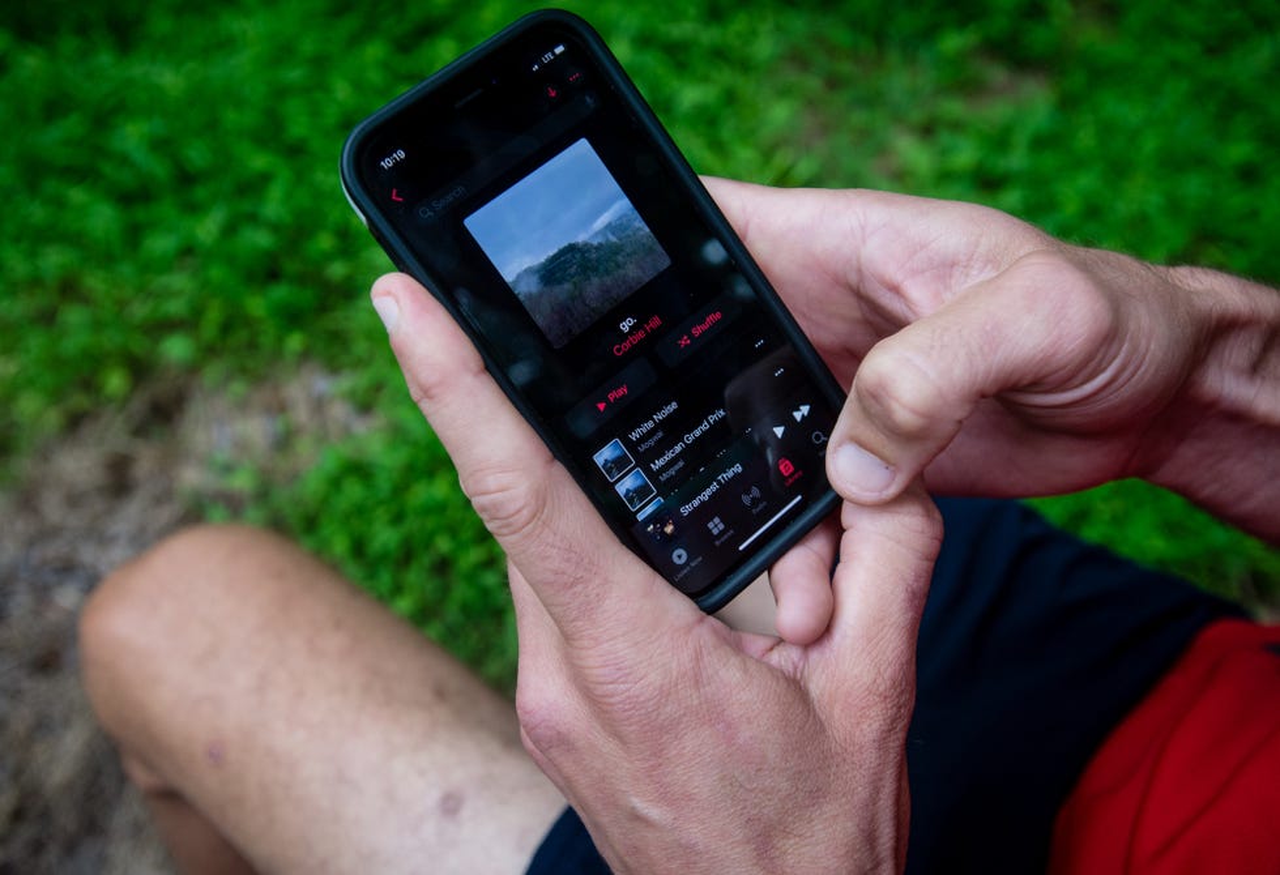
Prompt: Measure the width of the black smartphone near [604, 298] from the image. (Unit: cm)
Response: 7 centimetres wide.

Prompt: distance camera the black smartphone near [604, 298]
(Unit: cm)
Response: About 33 centimetres.

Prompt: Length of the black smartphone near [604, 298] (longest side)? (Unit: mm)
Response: That's around 143 millimetres.

